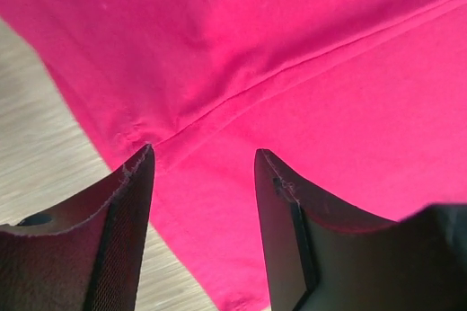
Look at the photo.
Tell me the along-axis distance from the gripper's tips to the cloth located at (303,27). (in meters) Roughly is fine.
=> About 0.07 m
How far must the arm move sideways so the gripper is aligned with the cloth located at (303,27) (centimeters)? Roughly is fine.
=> Right by 5 cm
